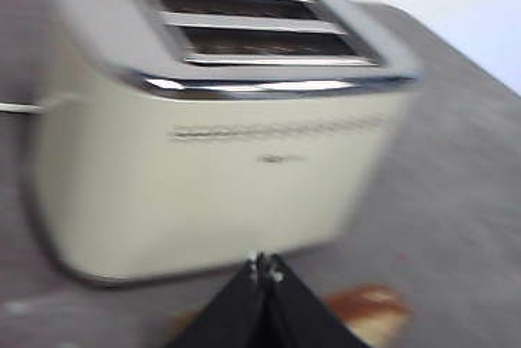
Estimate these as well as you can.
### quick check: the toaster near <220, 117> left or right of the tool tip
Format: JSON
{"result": "left"}

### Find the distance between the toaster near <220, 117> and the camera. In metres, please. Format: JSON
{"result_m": 0.375}

